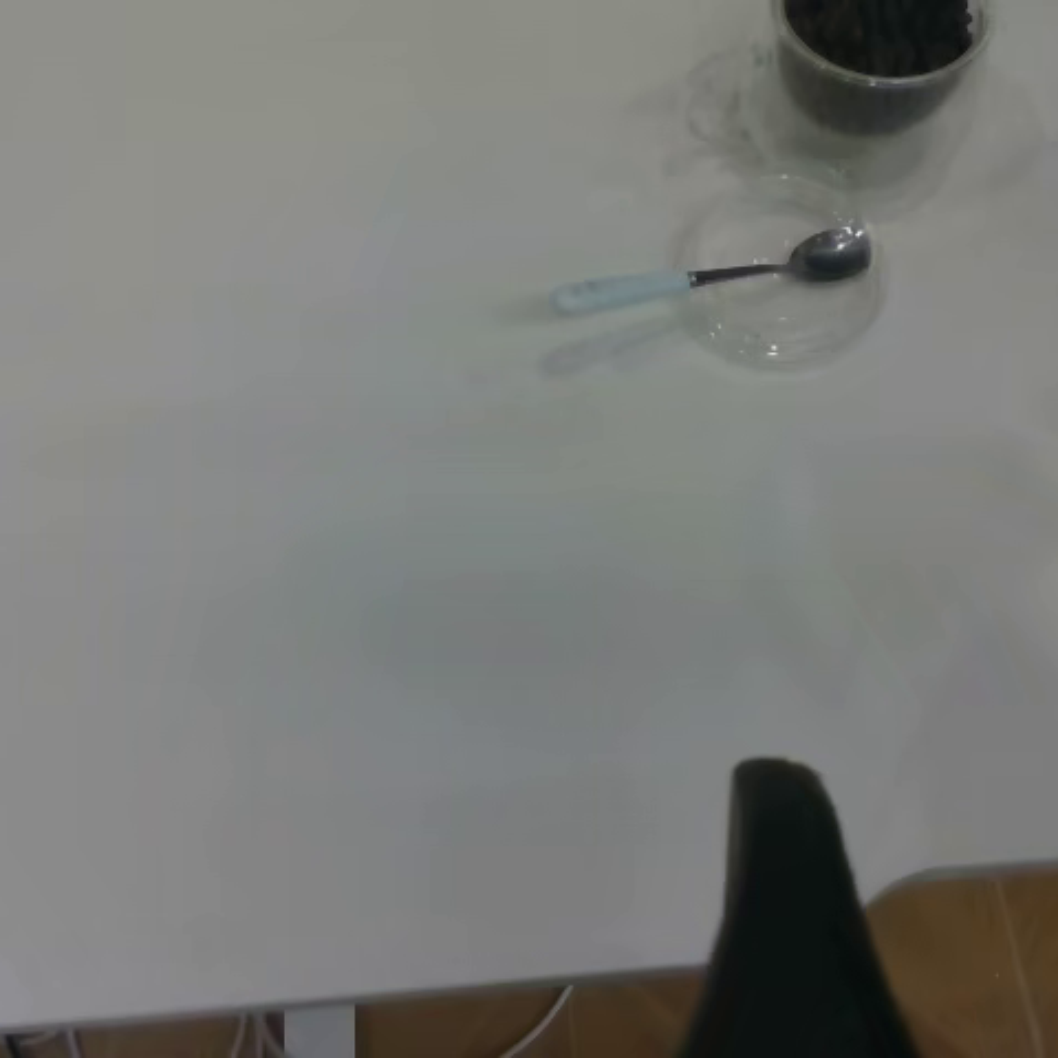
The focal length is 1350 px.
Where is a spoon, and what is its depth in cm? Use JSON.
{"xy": [836, 254], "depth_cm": 55.6}
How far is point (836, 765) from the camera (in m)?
0.47
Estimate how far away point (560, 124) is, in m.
0.59
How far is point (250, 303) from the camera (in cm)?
55.6
